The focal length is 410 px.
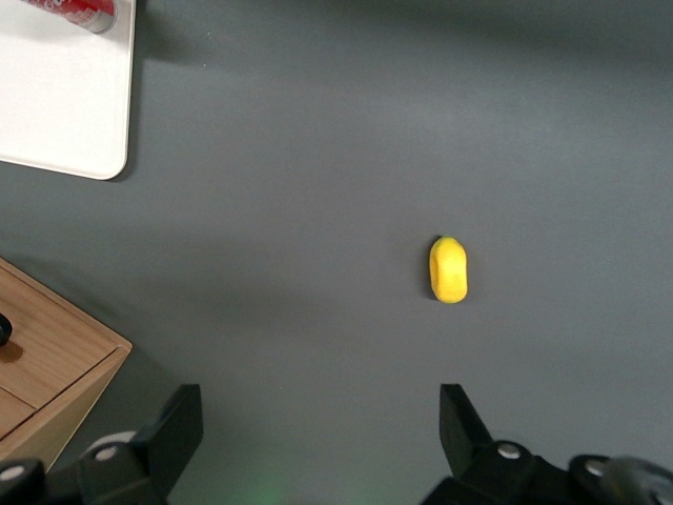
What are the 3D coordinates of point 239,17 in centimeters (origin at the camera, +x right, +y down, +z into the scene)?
(-12.0, -27.7, 47.1)

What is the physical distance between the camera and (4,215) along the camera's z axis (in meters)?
0.53

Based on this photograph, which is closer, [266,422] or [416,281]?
[416,281]

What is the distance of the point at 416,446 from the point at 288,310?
0.29 meters

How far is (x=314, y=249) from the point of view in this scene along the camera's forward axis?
539 millimetres

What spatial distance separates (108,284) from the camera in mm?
554

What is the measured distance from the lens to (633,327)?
0.56 m

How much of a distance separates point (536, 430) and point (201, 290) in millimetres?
535

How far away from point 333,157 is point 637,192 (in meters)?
0.39

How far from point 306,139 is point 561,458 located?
607 millimetres

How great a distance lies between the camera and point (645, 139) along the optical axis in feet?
1.65

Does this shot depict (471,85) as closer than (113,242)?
Yes

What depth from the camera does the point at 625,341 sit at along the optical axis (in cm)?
56.9

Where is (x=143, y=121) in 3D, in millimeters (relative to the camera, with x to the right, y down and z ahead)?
(-246, -164, 501)

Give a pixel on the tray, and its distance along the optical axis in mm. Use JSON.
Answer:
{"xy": [57, 94], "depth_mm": 492}

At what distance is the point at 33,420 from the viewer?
1.307 feet

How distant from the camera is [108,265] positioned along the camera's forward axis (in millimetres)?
548

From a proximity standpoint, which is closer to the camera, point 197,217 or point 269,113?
point 269,113
